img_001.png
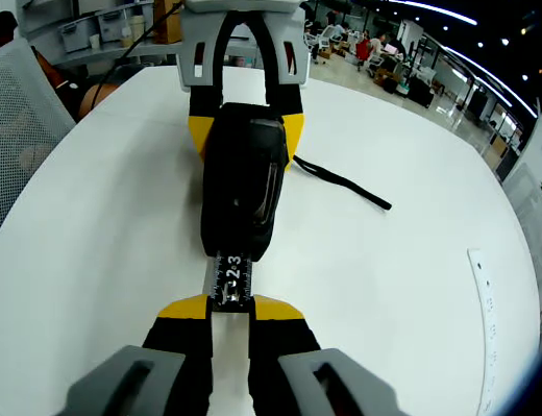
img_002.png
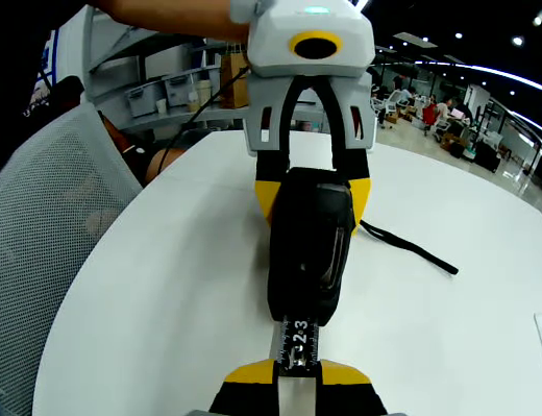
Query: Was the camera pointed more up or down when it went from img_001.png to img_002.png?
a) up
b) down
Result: a
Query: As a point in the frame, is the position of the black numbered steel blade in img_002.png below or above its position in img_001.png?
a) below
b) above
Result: a
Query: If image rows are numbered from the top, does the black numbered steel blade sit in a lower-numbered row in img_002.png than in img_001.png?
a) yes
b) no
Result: b
